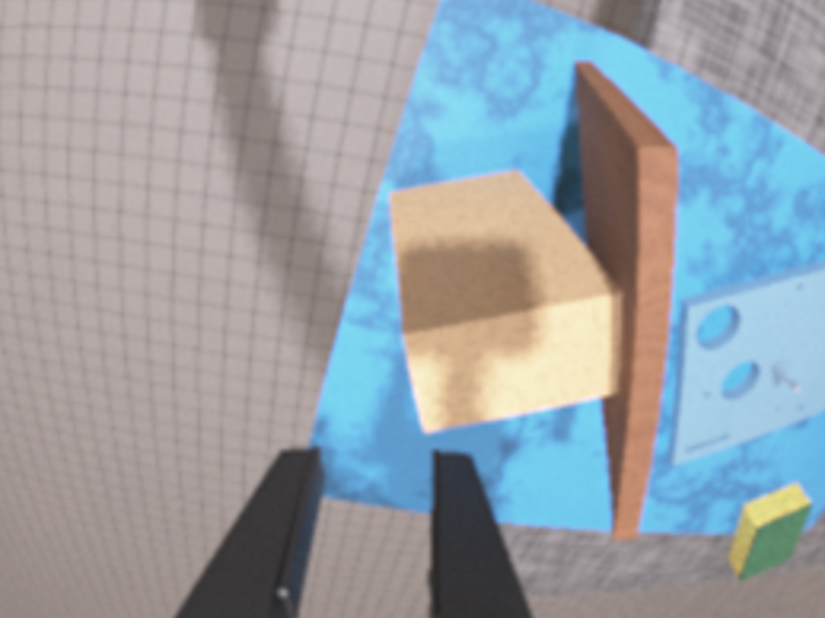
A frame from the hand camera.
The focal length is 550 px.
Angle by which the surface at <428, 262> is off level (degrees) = 90°
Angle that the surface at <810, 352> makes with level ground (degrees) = 0°
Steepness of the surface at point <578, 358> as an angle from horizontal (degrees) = 0°
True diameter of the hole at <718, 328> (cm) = 4 centimetres
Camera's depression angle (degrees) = 60°
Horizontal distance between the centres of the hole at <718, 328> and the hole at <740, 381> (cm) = 6 centimetres
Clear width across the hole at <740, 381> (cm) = 4 centimetres
